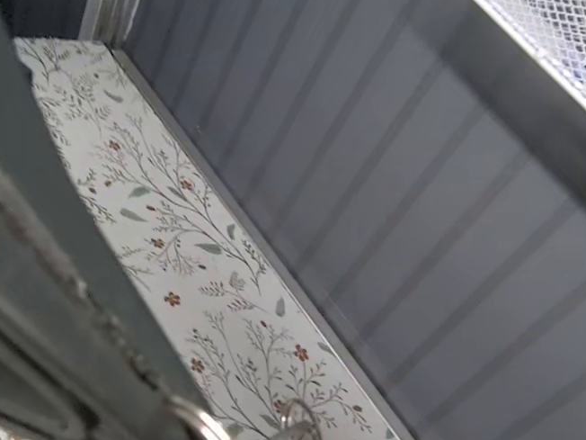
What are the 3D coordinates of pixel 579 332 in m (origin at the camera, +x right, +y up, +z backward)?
(0.248, -0.095, -0.534)

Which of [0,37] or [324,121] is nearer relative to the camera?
[0,37]

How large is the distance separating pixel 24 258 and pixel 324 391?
0.566 m

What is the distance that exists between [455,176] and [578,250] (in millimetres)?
127

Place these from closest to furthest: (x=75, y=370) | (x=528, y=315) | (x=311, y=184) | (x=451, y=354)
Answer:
(x=75, y=370) → (x=528, y=315) → (x=451, y=354) → (x=311, y=184)

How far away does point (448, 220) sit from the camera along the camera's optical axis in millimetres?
605

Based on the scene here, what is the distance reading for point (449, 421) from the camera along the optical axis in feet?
2.060

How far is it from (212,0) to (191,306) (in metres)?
0.372

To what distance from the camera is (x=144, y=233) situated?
639mm

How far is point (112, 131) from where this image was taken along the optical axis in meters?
0.731

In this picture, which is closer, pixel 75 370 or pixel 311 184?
pixel 75 370

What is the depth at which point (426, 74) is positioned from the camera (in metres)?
0.601

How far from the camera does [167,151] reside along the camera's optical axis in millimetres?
758

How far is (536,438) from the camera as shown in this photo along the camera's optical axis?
0.568 metres

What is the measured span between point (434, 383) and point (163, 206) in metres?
0.349

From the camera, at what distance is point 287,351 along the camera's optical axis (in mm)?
624

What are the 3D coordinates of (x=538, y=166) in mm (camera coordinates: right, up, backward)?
(209, 40, -542)

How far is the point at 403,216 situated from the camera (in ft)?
2.087

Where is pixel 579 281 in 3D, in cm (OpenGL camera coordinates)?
(24.4, -5.2, -53.0)

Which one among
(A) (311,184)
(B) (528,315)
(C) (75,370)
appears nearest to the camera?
(C) (75,370)

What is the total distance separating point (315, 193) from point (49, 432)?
2.085 feet

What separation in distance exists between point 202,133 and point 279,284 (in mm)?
244

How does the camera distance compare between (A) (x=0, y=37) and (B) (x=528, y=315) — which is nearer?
(A) (x=0, y=37)
